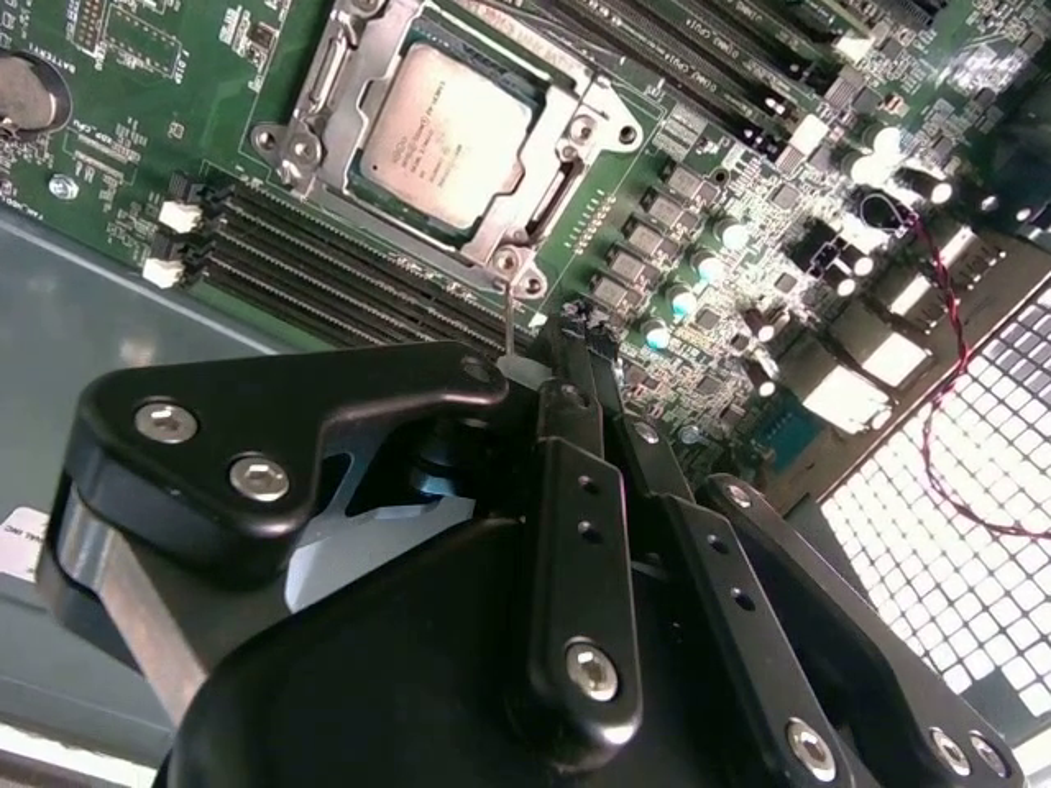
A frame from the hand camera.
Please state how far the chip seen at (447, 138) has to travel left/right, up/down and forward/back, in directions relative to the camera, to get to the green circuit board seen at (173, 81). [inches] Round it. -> left: 3, up: 1, forward: 0
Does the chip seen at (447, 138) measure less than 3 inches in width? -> Yes
